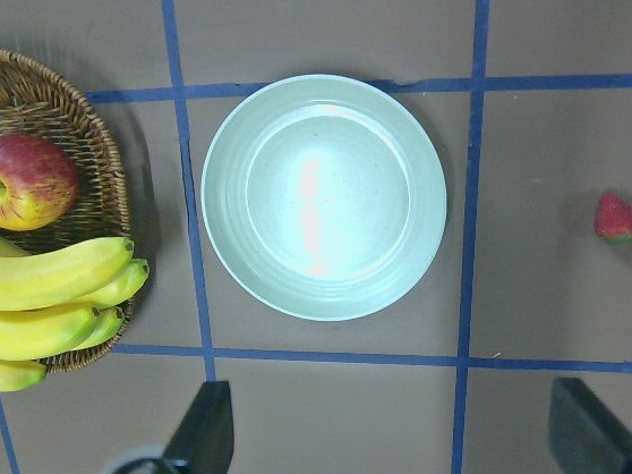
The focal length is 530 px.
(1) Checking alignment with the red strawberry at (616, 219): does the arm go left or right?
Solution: right
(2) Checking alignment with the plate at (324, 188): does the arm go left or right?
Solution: left
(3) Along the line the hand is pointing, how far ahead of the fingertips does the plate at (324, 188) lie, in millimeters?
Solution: roughly 289 mm
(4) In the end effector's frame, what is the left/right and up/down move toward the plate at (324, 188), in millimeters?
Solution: left 41 mm, then up 39 mm
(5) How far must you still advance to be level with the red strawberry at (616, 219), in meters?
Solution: roughly 0.250 m
